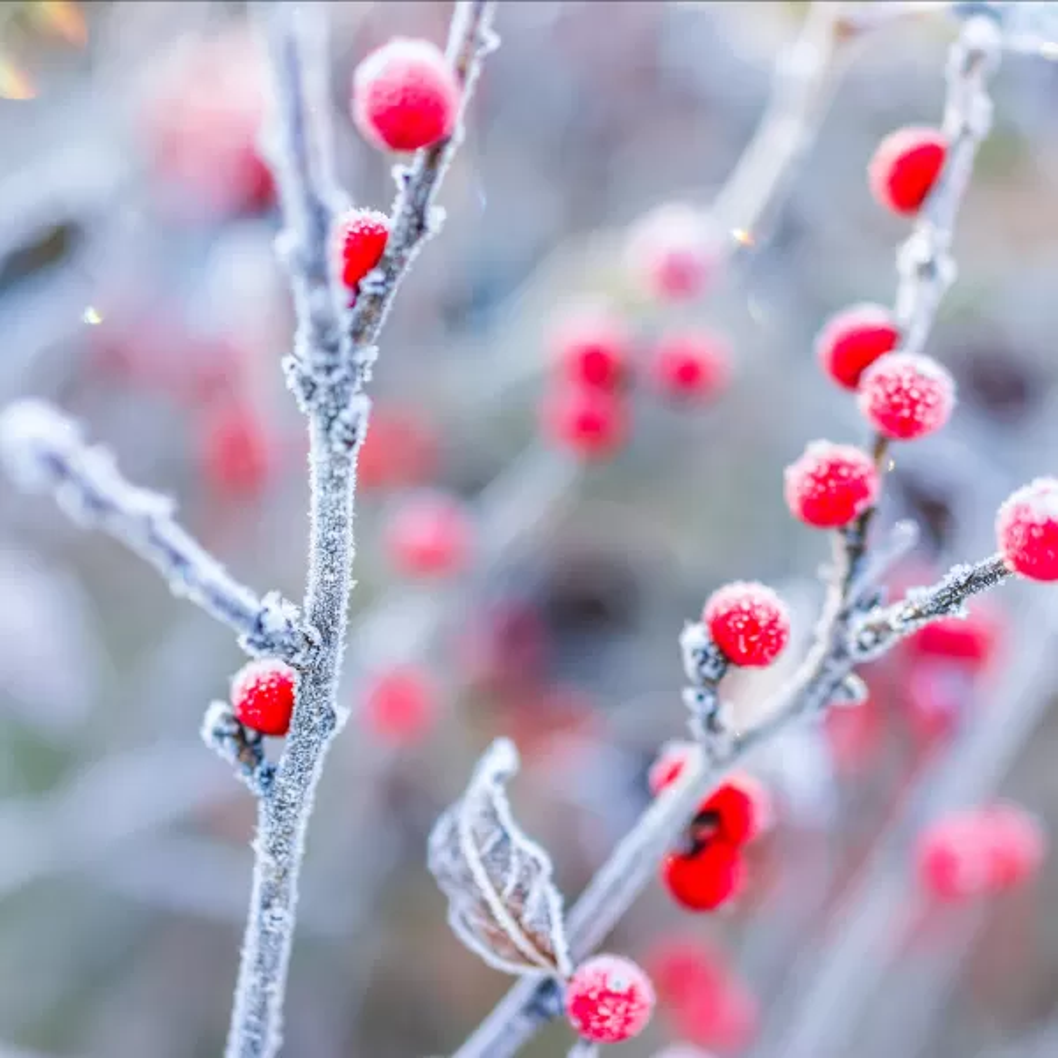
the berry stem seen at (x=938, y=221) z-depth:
14.3 cm.
